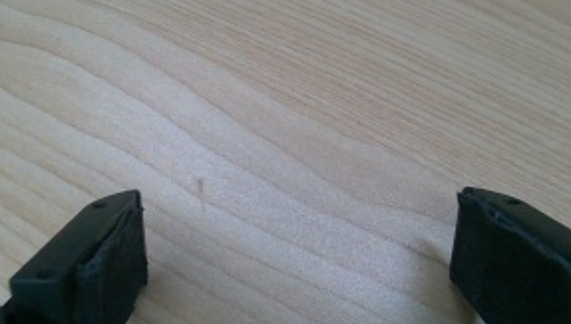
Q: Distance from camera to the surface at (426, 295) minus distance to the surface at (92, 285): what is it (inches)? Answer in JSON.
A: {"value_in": 1.7}
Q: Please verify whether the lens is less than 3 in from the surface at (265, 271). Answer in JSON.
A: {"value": false}
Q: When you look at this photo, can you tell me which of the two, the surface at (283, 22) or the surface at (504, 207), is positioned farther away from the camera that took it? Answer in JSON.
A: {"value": "surface at (283, 22)"}
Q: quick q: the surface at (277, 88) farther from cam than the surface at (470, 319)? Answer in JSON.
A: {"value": true}
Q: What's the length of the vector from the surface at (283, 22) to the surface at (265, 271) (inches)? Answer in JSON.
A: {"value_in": 3.5}
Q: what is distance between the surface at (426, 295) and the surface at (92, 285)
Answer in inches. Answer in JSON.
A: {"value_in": 3.0}
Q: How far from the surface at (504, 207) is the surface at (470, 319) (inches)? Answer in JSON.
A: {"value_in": 1.4}
